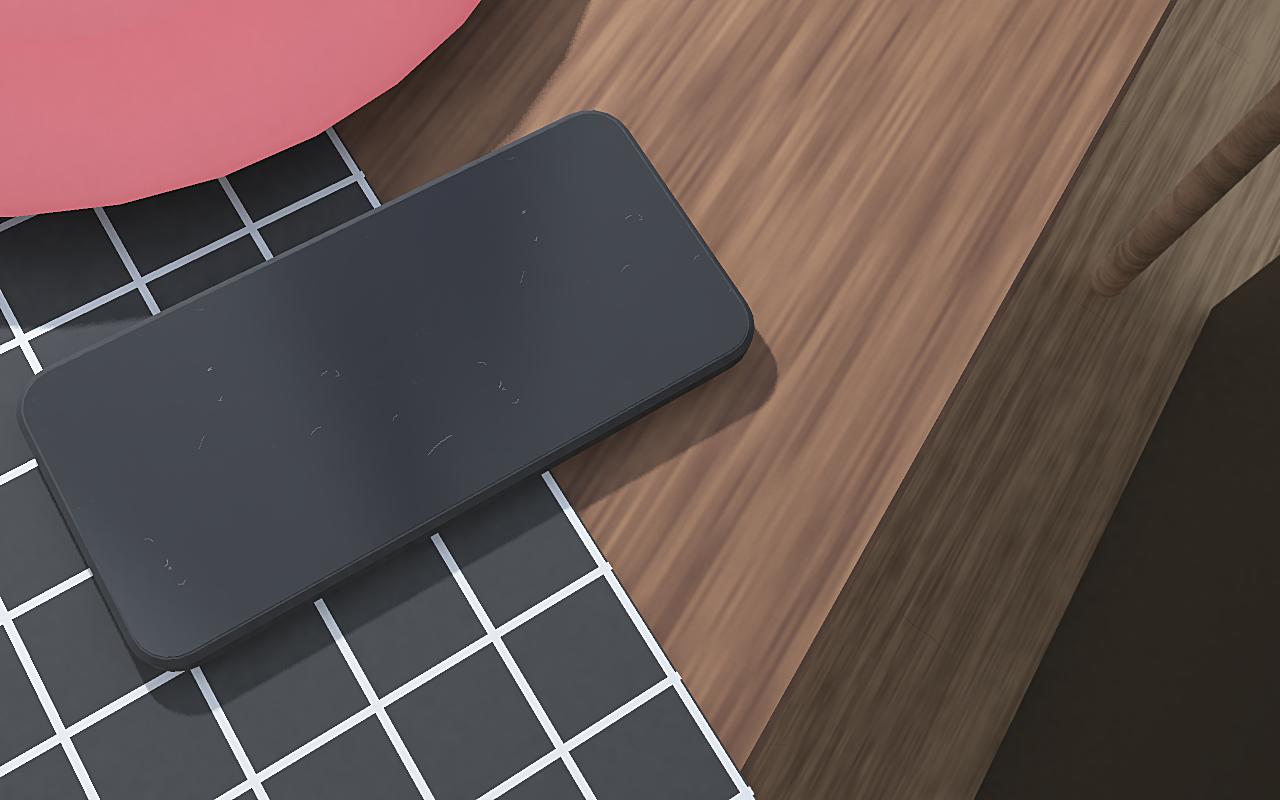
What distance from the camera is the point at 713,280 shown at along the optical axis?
0.291 metres

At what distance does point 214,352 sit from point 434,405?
1.91 inches

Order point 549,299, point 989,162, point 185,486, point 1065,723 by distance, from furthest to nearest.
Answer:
1. point 1065,723
2. point 989,162
3. point 549,299
4. point 185,486

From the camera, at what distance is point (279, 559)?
261 mm

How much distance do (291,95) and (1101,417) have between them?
0.827 meters

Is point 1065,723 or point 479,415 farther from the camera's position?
point 1065,723

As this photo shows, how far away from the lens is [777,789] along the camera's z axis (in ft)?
2.860

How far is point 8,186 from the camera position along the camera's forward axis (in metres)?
0.274

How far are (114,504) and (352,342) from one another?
2.31 inches

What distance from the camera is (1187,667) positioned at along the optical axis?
67.1 centimetres

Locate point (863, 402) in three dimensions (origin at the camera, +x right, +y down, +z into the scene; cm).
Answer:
(5.1, 0.1, 29.5)

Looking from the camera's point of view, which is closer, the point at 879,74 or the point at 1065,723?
the point at 879,74

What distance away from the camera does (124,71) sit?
0.967 feet

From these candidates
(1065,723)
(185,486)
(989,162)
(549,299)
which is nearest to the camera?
(185,486)

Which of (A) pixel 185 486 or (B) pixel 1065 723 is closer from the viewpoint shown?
(A) pixel 185 486

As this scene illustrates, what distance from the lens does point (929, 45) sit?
0.330 m

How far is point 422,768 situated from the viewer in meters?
0.258

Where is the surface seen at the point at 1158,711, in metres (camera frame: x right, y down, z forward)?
(0.273, 0.164, 0.674)

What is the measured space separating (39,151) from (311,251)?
6.2cm

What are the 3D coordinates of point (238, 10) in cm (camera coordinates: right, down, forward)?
(-9.6, -9.3, 30.5)

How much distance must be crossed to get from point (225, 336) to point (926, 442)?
0.158 metres

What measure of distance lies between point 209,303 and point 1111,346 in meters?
0.867

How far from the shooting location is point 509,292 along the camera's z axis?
0.286m
